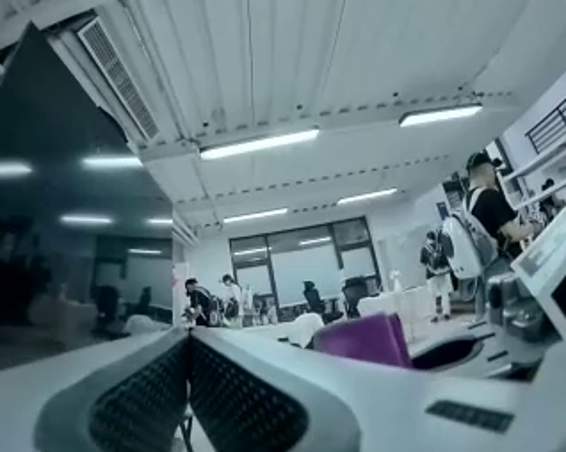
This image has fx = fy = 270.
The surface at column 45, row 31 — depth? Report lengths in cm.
roughly 91.1 centimeters
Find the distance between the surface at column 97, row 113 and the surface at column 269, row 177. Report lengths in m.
roughly 3.747 meters
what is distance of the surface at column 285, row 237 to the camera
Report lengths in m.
roughly 5.288 meters
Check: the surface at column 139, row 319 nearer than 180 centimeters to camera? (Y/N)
Y
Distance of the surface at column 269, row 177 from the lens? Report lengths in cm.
roughly 428.2 centimeters
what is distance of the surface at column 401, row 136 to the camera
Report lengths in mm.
roughly 3982 millimeters
